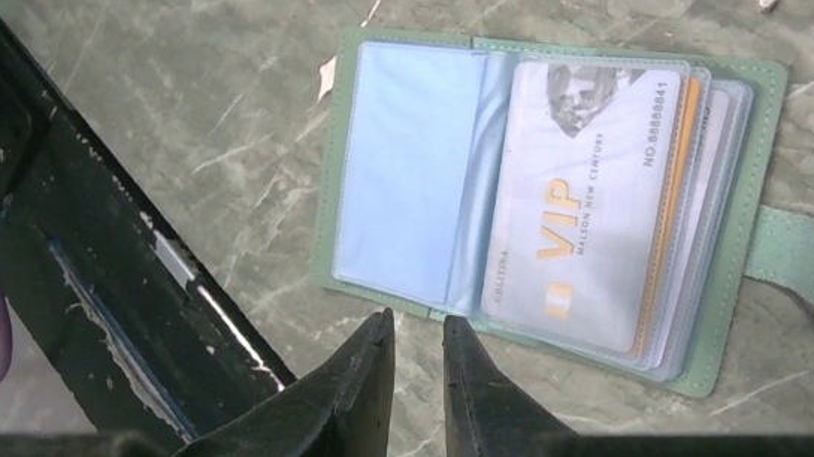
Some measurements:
- the strap at pixel (799, 250) less than 60 mm from the end effector fingertips
True or false?
- False
- Fingertips to the card holder at pixel (421, 91): how far? Reply in plain English.
- Distance from the fingertips to the card holder at pixel (421, 91): 113 mm.
